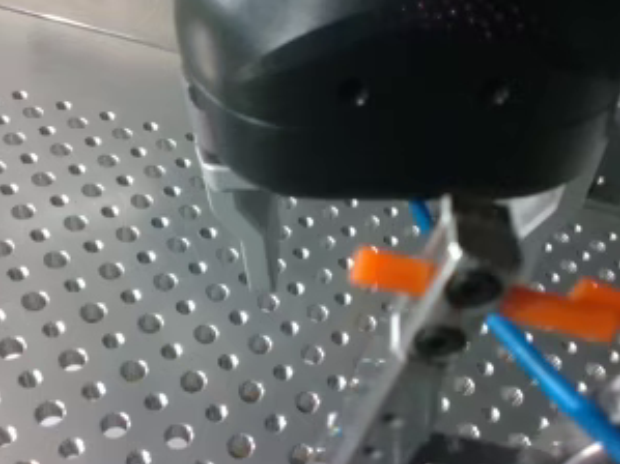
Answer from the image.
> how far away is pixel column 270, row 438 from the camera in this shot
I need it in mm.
Close to 209 mm.
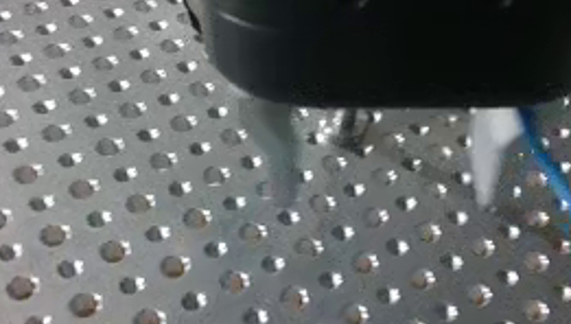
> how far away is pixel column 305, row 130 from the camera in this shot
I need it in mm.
Close to 264 mm.
